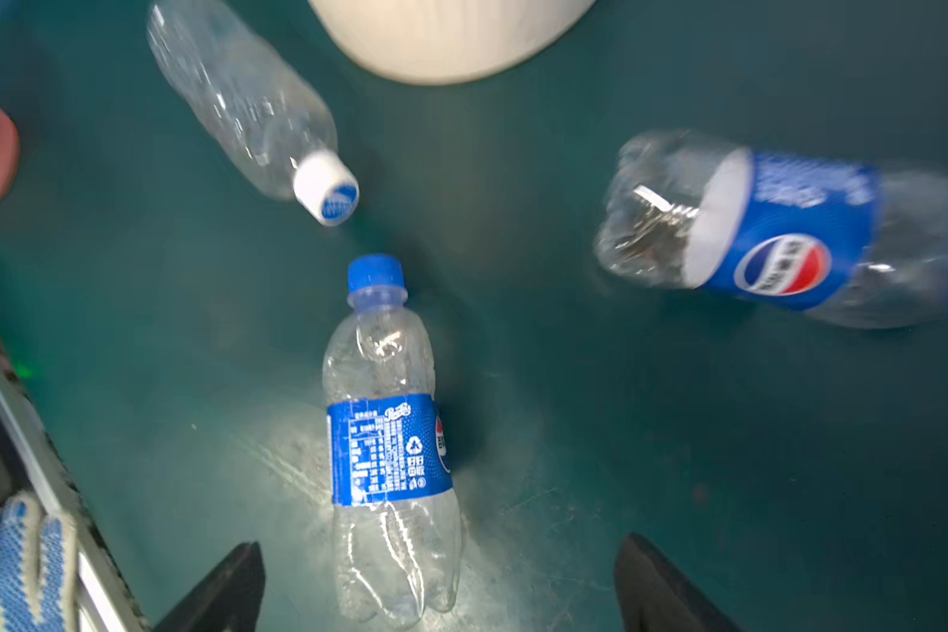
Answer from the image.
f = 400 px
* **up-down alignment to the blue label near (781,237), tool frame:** Up by 2.0 inches.
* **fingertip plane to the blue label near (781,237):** 3.7 inches.
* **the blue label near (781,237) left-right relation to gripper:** Right.
